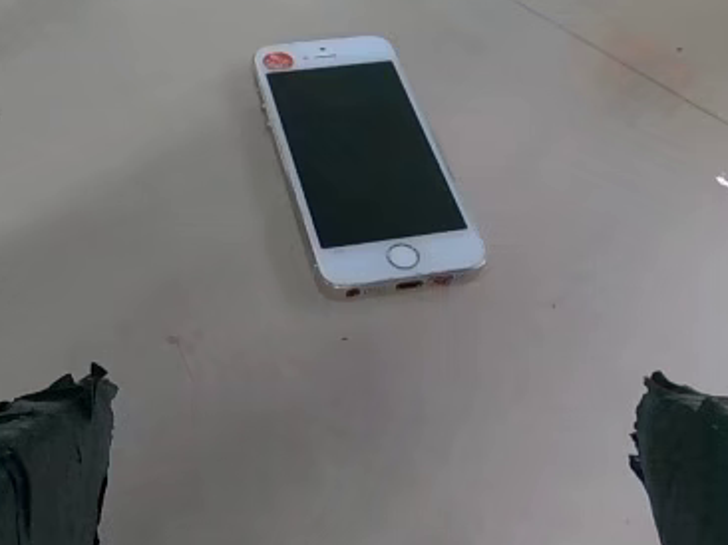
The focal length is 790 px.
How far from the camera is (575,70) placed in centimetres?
32.8

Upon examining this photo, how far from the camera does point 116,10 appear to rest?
0.316 m

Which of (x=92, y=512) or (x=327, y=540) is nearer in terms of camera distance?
(x=92, y=512)

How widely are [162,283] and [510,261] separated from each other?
0.108 metres

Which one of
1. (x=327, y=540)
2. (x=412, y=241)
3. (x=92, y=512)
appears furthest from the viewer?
(x=412, y=241)

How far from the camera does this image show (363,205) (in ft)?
0.850

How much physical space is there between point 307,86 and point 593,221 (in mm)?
113

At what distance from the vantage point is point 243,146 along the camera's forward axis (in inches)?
10.92

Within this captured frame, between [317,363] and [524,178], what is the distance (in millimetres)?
106

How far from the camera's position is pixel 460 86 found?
1.012ft

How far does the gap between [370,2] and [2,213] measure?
179mm

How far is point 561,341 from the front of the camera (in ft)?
0.771

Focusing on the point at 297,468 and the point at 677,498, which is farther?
the point at 297,468

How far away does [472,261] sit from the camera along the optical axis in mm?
246

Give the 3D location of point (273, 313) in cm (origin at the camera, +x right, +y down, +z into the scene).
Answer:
(-2.7, 1.2, 23.1)

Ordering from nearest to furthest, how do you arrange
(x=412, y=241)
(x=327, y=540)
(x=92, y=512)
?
(x=92, y=512)
(x=327, y=540)
(x=412, y=241)

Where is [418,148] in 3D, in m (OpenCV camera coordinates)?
(0.018, -0.042, 0.280)

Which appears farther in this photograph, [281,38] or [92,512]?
[281,38]

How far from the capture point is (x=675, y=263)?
10.24 inches

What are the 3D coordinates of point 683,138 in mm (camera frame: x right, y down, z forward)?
(117, -49, 306)

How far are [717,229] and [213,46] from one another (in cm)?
19.4

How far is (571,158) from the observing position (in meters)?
0.290

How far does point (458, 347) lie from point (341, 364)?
3.5 cm
